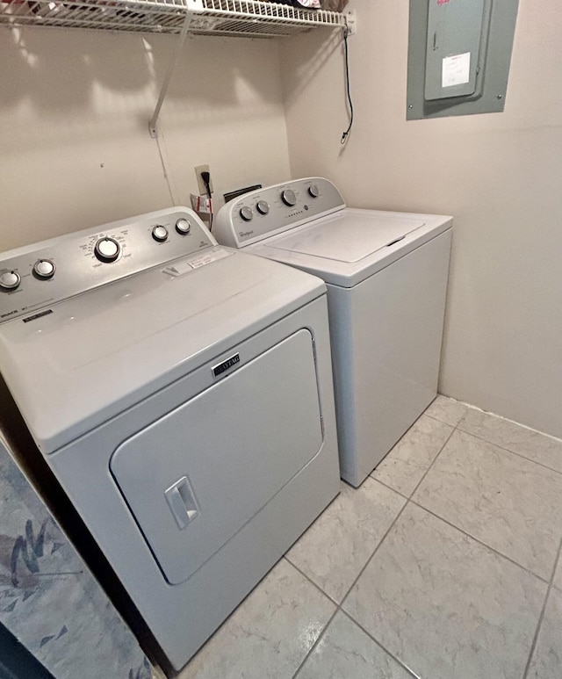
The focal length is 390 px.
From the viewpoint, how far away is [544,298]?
1.39 m

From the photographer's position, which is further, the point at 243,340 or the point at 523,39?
the point at 523,39

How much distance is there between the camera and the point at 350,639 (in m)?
1.10

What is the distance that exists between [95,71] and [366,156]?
1040 mm

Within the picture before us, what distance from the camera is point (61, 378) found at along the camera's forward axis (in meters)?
0.76

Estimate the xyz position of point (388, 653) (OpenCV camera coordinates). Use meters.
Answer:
(0.30, 0.87, 1.06)

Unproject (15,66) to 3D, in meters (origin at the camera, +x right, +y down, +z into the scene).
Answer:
(-0.78, -0.80, 1.13)

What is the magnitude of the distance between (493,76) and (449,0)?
26 centimetres

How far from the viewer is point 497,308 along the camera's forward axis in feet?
4.99

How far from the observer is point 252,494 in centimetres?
107

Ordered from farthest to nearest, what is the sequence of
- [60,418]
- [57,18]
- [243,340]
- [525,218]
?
[525,218] > [57,18] > [243,340] > [60,418]

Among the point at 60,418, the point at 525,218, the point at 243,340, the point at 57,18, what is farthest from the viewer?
the point at 525,218

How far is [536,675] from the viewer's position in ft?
3.21

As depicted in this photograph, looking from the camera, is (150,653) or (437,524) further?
(437,524)

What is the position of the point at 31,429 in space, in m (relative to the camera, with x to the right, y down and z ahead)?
(-0.43, 0.16, 0.67)

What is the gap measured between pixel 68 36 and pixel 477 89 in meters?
1.30

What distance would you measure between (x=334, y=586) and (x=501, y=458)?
0.85 meters

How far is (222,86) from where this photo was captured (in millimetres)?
1596

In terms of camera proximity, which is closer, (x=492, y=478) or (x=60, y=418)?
(x=60, y=418)

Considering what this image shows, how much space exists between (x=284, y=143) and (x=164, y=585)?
187cm

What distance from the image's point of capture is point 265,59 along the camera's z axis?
171cm

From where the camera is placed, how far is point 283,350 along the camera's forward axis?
1008mm

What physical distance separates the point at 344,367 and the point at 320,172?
1.07 meters
